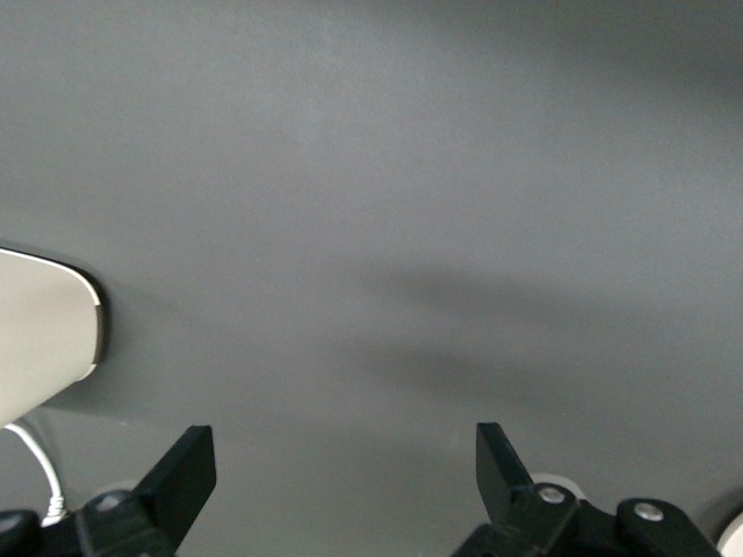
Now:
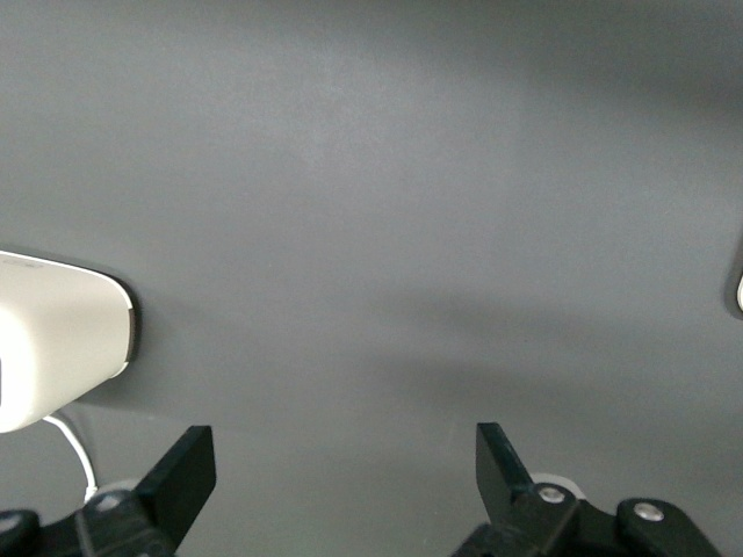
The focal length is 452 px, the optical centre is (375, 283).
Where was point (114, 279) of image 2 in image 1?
[79, 271]
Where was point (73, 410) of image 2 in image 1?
[36, 416]
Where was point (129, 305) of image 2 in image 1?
[96, 302]
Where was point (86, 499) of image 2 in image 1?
[53, 509]
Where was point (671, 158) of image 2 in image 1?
[709, 151]
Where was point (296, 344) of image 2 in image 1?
[286, 346]
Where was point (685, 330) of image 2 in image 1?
[709, 338]
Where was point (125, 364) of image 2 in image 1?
[93, 366]
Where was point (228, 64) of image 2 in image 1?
[210, 25]
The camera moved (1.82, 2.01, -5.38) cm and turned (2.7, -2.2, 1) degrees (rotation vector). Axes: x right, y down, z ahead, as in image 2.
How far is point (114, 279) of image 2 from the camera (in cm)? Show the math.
In image 1: (79, 271)
Lens distortion: small
Without the rotation = (79, 271) rotated by (-2.7, 2.2, -1) degrees = (103, 297)
Parallax in y = 297 - 279 = 18 px
Pixels from centre = 297 - 283 = 14 px
Depth = (focal length · move down - pixels from centre · move ahead) / parallax = (452 · 2.01 - 14 · (-5.38)) / 18 = (908.52 - (-75.32)) / 18 = 983.84 / 18 = 54.7 cm
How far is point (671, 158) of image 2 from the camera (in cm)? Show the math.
In image 1: (709, 151)
Lens distortion: small
Without the rotation = (709, 151) rotated by (-2.7, 2.2, -1) degrees = (730, 164)
Parallax in x = 730 - 671 = 59 px
Pixels from centre = 730 - 375 = 355 px
Depth = (focal length · move right - pixels from centre · move ahead) / parallax = (452 · 1.82 - 355 · (-5.38)) / 59 = (822.64 - (-1909.9)) / 59 = 2732.54 / 59 = 46.3 cm
